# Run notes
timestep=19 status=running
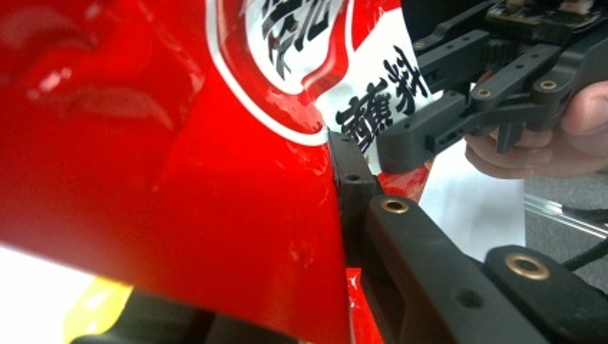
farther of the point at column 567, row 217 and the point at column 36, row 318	the point at column 567, row 217
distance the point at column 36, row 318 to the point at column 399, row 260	8.4 in
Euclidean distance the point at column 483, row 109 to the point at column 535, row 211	53.3 in
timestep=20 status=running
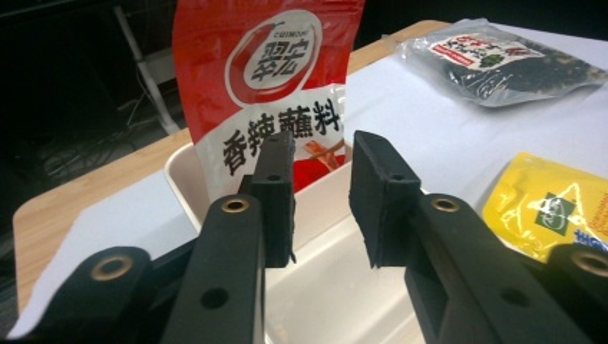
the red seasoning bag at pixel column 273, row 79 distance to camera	8.2 in
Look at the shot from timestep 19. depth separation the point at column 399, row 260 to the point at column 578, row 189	48.6 in
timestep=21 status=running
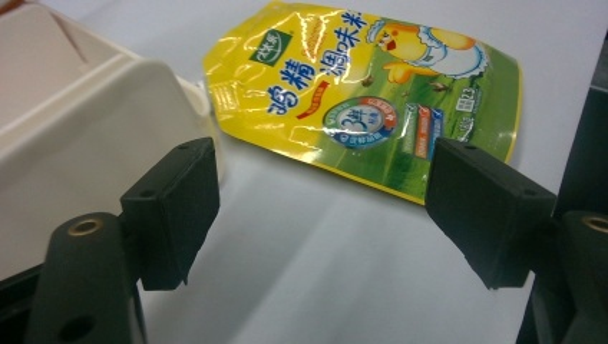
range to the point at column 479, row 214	3.3 in
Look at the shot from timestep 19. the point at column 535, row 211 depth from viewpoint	47.1 in
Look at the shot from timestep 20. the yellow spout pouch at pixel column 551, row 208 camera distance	9.2 in
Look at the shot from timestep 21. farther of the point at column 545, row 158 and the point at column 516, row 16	the point at column 516, row 16
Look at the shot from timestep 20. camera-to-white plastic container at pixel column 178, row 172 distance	8.3 in
